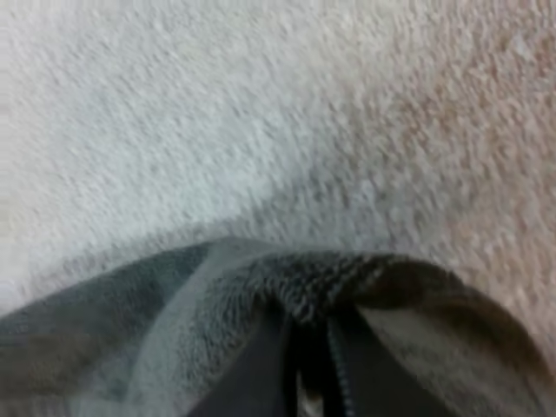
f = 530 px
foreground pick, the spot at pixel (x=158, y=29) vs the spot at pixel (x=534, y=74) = spot at pixel (x=534, y=74)
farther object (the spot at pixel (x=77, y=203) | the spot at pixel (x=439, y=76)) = spot at pixel (x=77, y=203)
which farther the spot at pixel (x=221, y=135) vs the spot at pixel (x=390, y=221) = spot at pixel (x=221, y=135)
